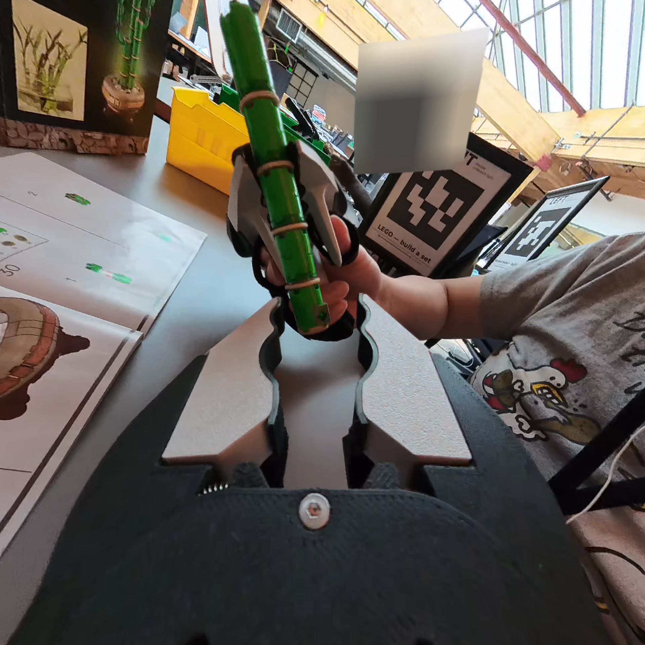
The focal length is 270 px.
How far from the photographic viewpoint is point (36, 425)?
4.94 inches

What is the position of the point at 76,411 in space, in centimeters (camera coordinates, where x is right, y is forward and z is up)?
(-12.5, 13.7, -4.5)

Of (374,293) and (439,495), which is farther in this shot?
(374,293)

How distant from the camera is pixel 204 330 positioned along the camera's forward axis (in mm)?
229

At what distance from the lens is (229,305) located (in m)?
0.270

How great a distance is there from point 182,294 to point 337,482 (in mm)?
203

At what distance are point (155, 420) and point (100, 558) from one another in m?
0.029

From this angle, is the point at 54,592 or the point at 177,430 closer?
the point at 54,592

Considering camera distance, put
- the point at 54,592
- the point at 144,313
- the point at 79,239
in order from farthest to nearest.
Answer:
the point at 79,239
the point at 144,313
the point at 54,592

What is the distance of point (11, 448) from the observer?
0.117 meters

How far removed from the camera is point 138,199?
0.319m

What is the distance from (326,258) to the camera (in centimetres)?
21.5

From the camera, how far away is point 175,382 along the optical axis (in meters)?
0.083

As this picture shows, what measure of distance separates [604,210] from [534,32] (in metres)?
3.298

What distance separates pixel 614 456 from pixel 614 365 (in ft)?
0.267

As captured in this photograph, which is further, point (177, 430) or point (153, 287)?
point (153, 287)

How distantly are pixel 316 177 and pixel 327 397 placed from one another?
0.181m

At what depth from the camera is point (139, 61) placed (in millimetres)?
331

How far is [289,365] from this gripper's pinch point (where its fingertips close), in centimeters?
12.1

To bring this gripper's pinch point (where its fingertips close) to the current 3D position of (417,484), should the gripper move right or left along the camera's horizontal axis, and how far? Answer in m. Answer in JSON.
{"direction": "right", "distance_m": 0.023}

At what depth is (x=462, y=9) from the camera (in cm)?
462.7

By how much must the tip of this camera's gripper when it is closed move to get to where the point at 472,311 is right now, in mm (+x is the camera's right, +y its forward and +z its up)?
(213, 229, 2)

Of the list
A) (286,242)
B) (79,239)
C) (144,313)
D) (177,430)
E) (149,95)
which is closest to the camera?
(177,430)

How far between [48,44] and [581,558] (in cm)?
63.6

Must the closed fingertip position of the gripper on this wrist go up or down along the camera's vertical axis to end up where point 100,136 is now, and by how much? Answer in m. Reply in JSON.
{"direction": "up", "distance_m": 0.215}

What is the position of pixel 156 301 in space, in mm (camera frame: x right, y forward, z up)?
(-136, 220, 17)

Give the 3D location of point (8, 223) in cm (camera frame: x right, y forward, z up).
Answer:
(-22.9, 19.8, 7.2)
